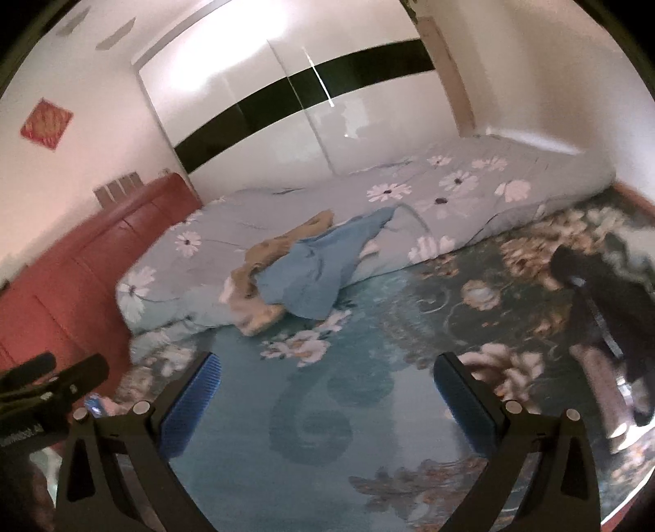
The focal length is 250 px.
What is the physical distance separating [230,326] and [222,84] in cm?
141.3

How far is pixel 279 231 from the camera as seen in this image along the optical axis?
3.173 feet

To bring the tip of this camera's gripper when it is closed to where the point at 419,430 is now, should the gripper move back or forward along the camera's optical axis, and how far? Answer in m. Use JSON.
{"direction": "forward", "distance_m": 0.142}

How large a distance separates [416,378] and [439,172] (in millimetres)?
780

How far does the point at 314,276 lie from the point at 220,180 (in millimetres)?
1297

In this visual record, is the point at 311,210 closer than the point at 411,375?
No

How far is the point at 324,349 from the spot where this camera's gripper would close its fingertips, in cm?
34.8

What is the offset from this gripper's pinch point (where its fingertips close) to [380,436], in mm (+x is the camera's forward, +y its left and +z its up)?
(158, -72, -170)

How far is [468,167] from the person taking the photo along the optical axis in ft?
2.409

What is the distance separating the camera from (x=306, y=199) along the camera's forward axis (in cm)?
117.1

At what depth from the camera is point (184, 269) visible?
0.812 m

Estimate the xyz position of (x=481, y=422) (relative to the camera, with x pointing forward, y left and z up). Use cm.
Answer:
(6.5, -5.4, -4.8)

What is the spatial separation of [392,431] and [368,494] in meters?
0.095

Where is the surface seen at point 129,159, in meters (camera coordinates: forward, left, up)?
(1.094, 1.264, 0.794)

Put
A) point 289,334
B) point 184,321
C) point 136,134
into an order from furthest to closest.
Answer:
point 136,134 > point 184,321 > point 289,334

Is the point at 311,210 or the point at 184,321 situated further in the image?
the point at 311,210

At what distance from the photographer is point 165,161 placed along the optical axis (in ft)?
4.446

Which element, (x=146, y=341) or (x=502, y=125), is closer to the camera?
(x=146, y=341)

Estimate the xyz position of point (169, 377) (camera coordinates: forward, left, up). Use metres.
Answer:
(0.582, 0.448, -0.271)

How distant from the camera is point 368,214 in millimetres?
721

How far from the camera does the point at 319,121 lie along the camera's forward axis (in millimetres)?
1194

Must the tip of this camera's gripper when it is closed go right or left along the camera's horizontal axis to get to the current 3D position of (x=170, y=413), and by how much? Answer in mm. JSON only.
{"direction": "left", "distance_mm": 52}

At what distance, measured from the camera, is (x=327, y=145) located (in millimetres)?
1270

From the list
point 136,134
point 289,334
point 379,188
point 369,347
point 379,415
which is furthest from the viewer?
point 136,134

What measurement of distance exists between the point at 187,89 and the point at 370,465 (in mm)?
1919

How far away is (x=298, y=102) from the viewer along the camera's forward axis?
1137mm

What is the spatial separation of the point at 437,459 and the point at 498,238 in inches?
19.11
